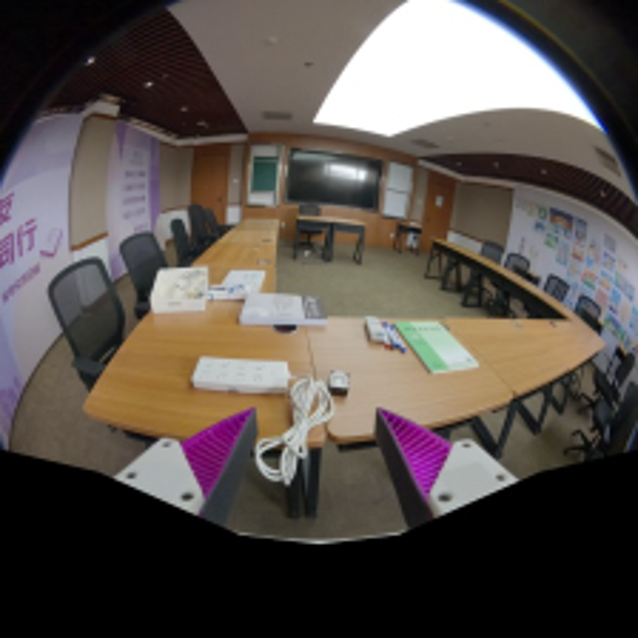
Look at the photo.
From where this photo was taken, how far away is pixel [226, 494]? I'd estimate 7.9 cm.
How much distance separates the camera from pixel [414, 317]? 274.8 cm or so.
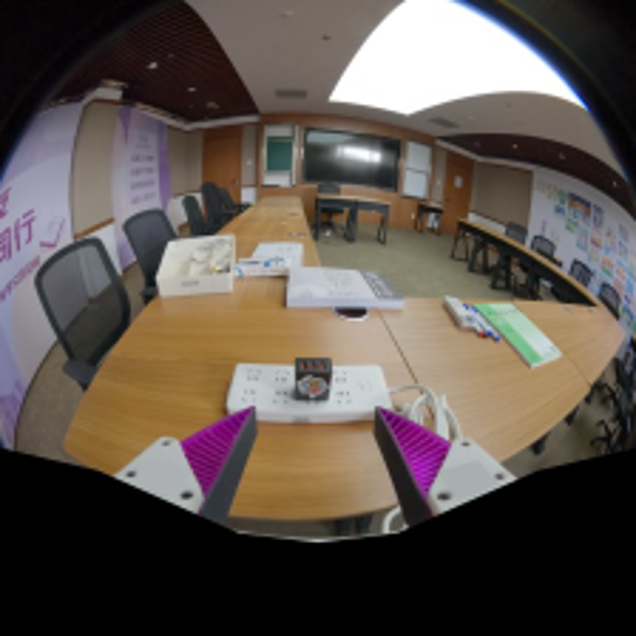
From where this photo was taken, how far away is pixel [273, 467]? I'd estimate 25.0 cm.
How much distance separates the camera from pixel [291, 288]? 59.5 cm or so.
